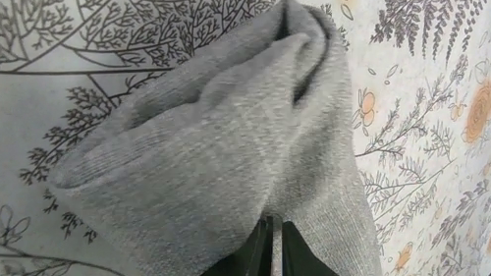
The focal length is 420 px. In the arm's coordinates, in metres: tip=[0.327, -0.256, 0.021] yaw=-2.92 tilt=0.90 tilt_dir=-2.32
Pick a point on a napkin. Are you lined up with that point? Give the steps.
Napkin: at (234, 148)
Spot straight below the gripper: (252, 215)
Gap right in the picture ~ -0.026 m
Gap up in the picture ~ 0.040 m
Picture right, in the arm's axes = (cos(yaw), sin(yaw)) = (cos(-2.92), sin(-2.92)) = (-0.976, -0.220)
Picture up, in the arm's axes = (-sin(yaw), cos(yaw)) = (0.220, -0.976)
Move = gap right * picture right + gap up * picture up = -0.026 * (-0.976, -0.220) + 0.040 * (0.220, -0.976) = (0.034, -0.033) m
New position = tip + move = (0.327, -0.256) + (0.034, -0.033) = (0.361, -0.289) m
Distance to move = sqrt(0.034**2 + (-0.033)**2) = 0.047 m
Lined up (within 0.02 m)? 0.047 >= 0.02, so no
